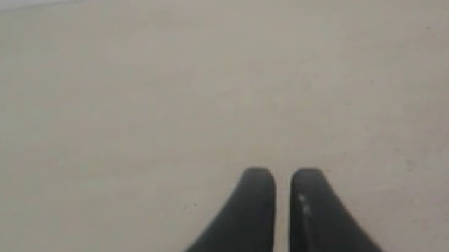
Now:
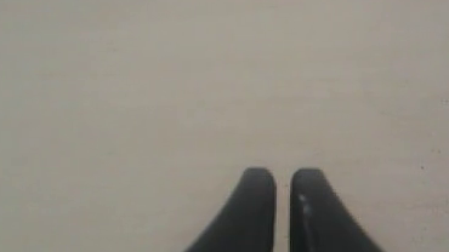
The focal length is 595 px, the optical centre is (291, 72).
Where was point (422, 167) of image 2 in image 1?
[327, 171]
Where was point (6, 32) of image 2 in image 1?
out of view
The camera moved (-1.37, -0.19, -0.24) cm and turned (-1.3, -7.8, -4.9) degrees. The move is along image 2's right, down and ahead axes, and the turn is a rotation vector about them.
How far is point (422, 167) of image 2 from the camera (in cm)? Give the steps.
In image 1: (327, 171)
Lens distortion: small
Corrected for the turn = (327, 171) rotated by (1.3, 7.8, 4.9) degrees = (401, 165)
Parallax in x = 401 − 422 = -21 px
Pixels from centre = 401 − 291 = 110 px
Depth = (focal length × move right − pixels from centre × move ahead) ÷ parallax = (595 × (-1.37) − 110 × (-0.24)) ÷ (-21) = (-815.15 − (-26.4)) ÷ (-21) = -788.75 ÷ (-21) = 37.6 cm
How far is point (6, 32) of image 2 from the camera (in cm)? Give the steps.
In image 1: out of view, so can't triangulate
Depth ≈ 60.7 cm
